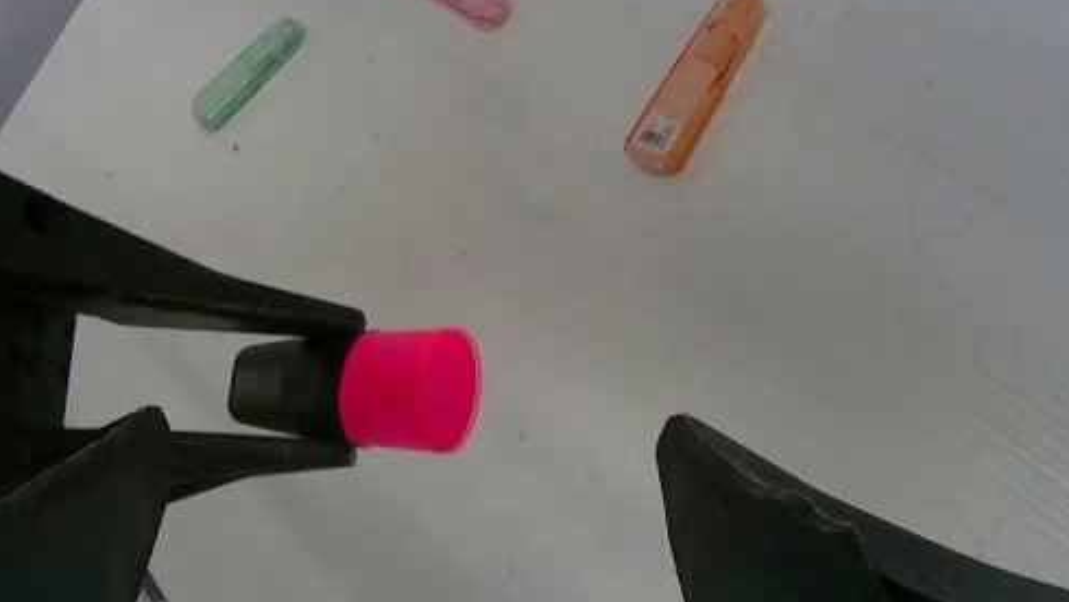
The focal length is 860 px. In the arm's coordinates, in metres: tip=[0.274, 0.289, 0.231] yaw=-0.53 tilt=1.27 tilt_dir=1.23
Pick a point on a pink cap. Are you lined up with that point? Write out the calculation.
Pink cap: at (413, 384)
Going straight down, the gripper lands at: (721, 540)
Offset right in the picture ≈ -0.014 m
Offset up in the picture ≈ 0.015 m
Picture right, in the arm's axes = (cos(yaw), sin(yaw)) = (cos(-0.53), sin(-0.53)) = (0.863, -0.506)
Picture up, in the arm's axes = (-sin(yaw), cos(yaw)) = (0.506, 0.863)
Move = offset right * picture right + offset up * picture up = -0.014 * (0.863, -0.506) + 0.015 * (0.506, 0.863) = (-0.004, 0.020) m
New position = tip + move = (0.274, 0.289) + (-0.004, 0.020) = (0.270, 0.309) m
Length of the move = sqrt((-0.004)^2 + 0.020^2) = 0.02040 m
Lined up (within 0.02 m)? 0.02040 >= 0.02, so no
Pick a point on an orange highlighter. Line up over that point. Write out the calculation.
Orange highlighter: at (670, 127)
Going straight down, the gripper lands at: (721, 540)
Offset right in the picture ≈ 0.001 m
Offset up in the picture ≈ 0.167 m
Picture right, in the arm's axes = (cos(yaw), sin(yaw)) = (cos(-0.53), sin(-0.53)) = (0.863, -0.506)
Picture up, in the arm's axes = (-sin(yaw), cos(yaw)) = (0.506, 0.863)
Move = offset right * picture right + offset up * picture up = 0.001 * (0.863, -0.506) + 0.167 * (0.506, 0.863) = (0.085, 0.144) m
New position = tip + move = (0.274, 0.289) + (0.085, 0.144) = (0.359, 0.433) m
Length of the move = sqrt(0.085^2 + 0.144^2) = 0.167 m
Lined up to begin with (within 0.02 m)? 0.167 >= 0.02, so no
